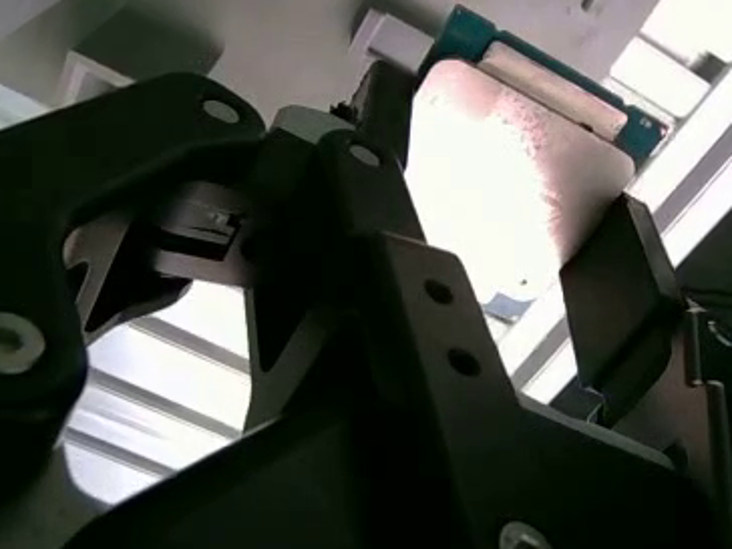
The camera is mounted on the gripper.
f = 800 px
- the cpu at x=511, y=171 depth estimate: 14.3 centimeters
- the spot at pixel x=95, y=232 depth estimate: 9.7 centimeters
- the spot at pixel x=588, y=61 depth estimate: 23.9 centimeters
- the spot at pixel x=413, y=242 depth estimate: 9.7 centimeters
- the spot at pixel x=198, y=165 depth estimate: 10.5 centimeters
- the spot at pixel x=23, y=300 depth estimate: 7.4 centimeters
